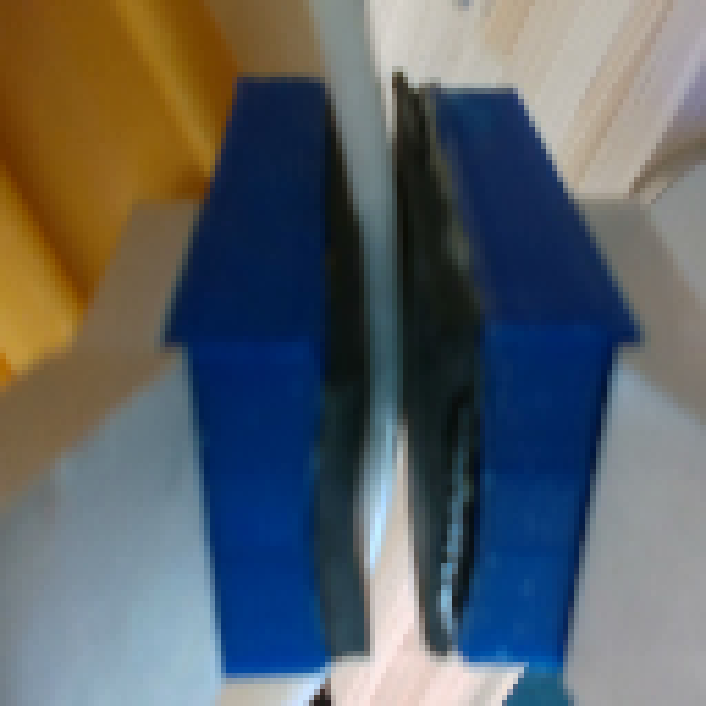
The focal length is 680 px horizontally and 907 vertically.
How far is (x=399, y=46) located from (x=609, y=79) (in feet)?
0.52

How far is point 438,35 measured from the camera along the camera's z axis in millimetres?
459

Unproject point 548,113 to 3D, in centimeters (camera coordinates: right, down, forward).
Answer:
(14.2, -13.0, 50.1)

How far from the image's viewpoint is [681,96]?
0.51 meters

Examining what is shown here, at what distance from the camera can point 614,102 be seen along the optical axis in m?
0.51

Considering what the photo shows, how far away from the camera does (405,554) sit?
2.312 feet

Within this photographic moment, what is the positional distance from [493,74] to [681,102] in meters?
0.15

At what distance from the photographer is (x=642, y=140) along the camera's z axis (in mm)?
527

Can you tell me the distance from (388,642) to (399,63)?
50.4 cm

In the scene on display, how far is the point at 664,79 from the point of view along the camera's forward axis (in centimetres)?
50.6

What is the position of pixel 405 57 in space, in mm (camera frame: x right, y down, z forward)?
(35, -148, 462)

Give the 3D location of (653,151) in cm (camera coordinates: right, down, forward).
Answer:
(23.2, -11.6, 53.3)

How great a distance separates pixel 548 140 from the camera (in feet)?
1.68

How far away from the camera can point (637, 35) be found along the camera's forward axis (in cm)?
48.5

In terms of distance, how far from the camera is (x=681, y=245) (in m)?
0.57
